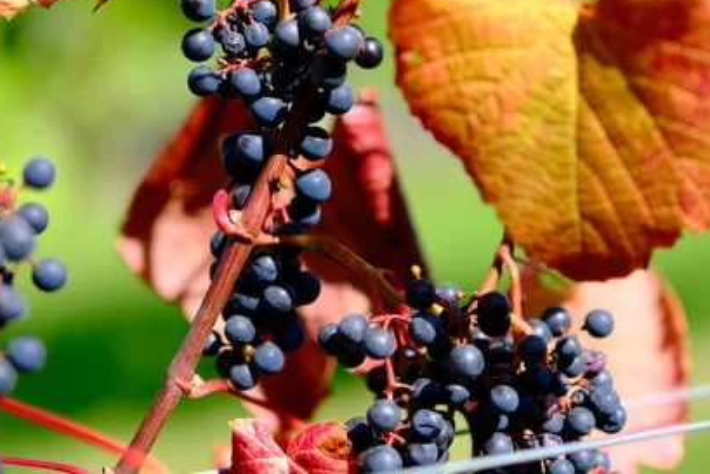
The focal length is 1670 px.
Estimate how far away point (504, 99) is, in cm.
51.9
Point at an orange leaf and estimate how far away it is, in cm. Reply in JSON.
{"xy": [584, 106], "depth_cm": 52.5}
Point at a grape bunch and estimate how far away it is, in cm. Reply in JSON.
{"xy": [268, 92], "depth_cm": 53.5}
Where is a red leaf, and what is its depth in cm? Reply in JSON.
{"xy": [181, 205], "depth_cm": 67.6}
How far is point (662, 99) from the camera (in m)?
0.514
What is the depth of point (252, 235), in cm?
52.6
